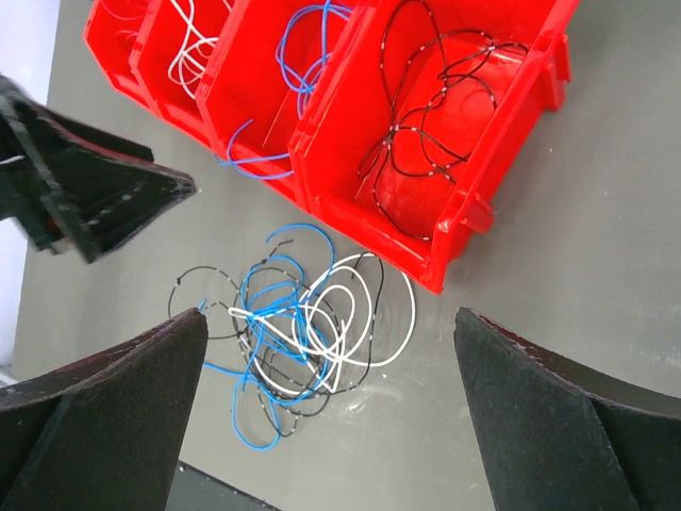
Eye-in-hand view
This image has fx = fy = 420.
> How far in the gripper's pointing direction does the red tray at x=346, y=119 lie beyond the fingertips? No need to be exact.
179 millimetres.
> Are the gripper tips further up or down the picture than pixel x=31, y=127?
Down.
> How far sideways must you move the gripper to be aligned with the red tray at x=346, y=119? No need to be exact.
Right: 8 millimetres.
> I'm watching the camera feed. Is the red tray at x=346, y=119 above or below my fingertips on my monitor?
Above.
